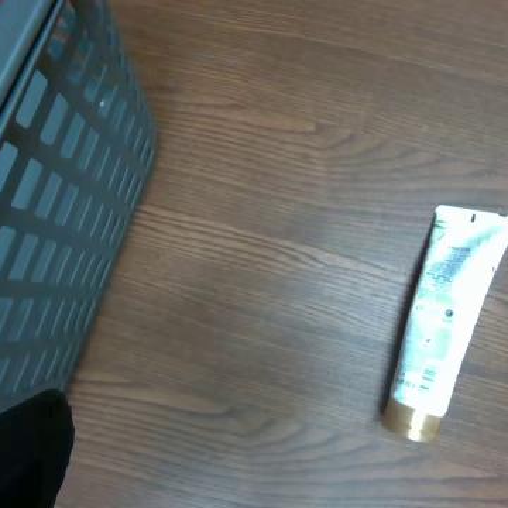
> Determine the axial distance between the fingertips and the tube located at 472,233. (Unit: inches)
13 in
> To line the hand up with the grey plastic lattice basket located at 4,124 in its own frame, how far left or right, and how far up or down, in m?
0.13 m to the left, then 0.04 m up
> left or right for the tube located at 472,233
Right
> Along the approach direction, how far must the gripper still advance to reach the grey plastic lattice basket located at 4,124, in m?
0.12 m
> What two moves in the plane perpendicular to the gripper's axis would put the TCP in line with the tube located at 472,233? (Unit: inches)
6 in to the right, then 4 in down
